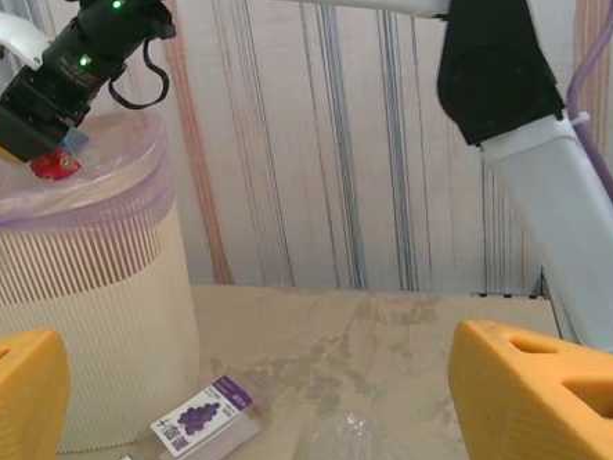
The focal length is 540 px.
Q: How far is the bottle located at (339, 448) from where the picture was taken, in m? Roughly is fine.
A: 0.45
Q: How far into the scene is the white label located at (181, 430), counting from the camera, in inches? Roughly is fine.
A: 20
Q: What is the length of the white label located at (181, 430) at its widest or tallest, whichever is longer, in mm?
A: 89
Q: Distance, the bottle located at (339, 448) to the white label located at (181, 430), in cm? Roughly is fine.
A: 16
